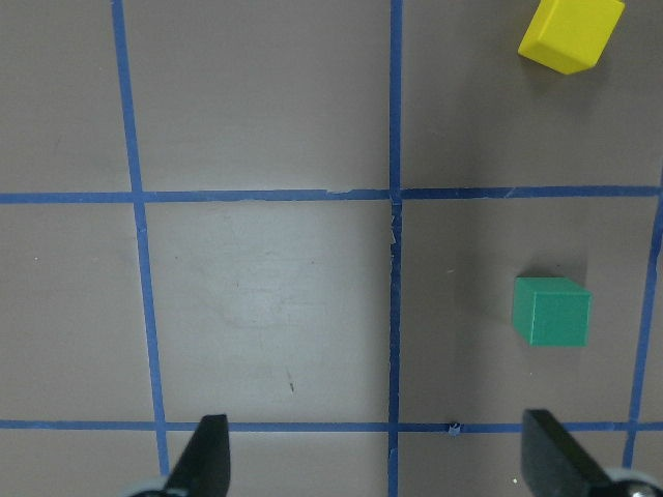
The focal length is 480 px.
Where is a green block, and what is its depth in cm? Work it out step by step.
Location: (551, 305)
Endpoints: (513, 310), (588, 312)
Size in pixels = sqrt((588 - 513)**2 + (312 - 310)**2) = 75 px
Physical size ~ 6.3 cm
Depth = focal length * physical size / size in pixels = 480 * 6.3 / 75 = 40.3 cm
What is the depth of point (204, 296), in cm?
46.8
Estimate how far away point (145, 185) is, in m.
0.45
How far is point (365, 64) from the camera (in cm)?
41.7
